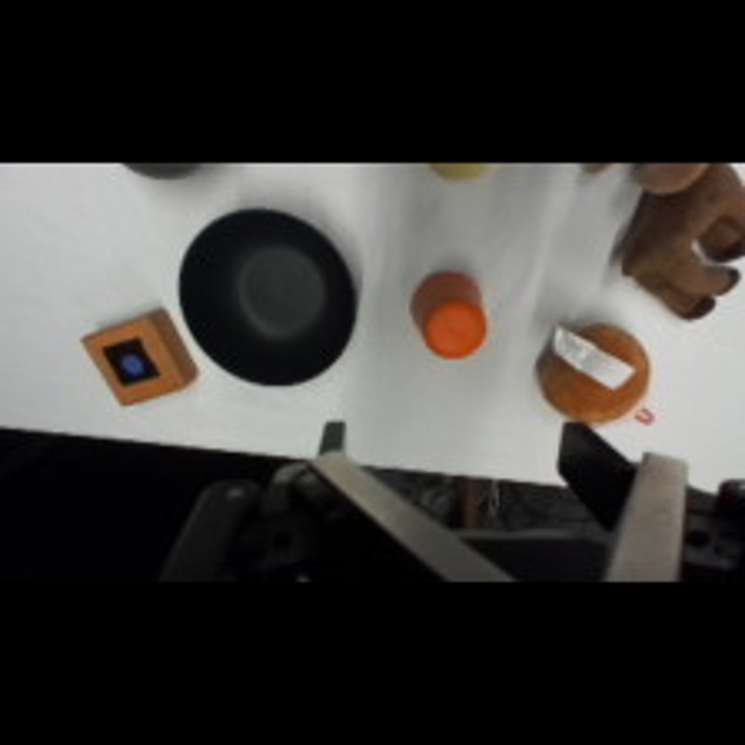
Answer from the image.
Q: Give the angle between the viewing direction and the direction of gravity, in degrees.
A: 23
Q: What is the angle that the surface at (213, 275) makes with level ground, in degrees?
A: 61
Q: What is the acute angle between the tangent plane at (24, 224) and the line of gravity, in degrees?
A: 90
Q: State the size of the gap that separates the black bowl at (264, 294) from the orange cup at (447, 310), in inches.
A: 2.3
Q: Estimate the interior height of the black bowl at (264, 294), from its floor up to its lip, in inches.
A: 2.2
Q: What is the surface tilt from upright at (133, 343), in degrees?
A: 86
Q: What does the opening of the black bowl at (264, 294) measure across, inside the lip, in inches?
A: 6.5
